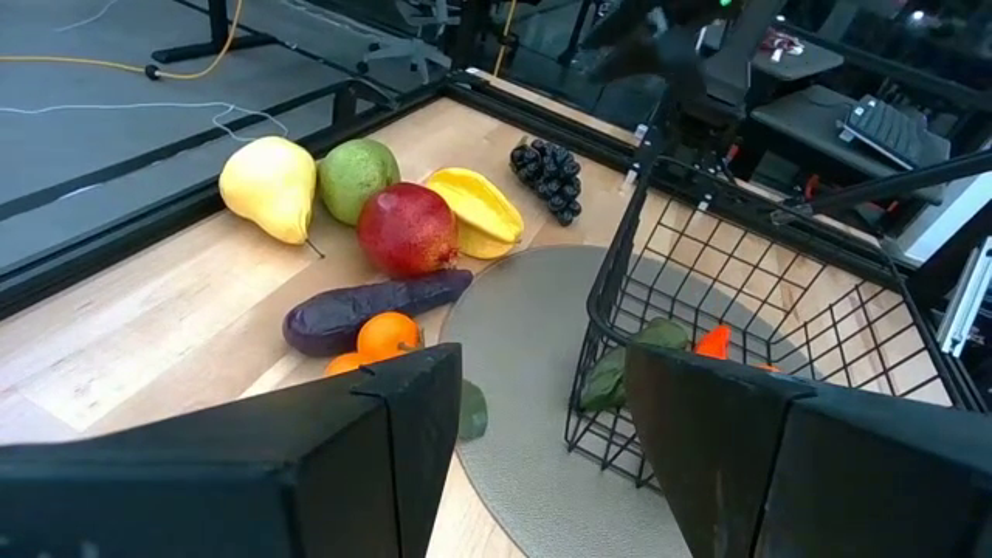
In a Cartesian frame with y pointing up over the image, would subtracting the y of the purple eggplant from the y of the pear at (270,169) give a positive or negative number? positive
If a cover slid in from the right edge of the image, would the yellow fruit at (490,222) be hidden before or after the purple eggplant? before
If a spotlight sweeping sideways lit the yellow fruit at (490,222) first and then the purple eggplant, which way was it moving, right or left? left
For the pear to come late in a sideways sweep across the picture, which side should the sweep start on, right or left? right
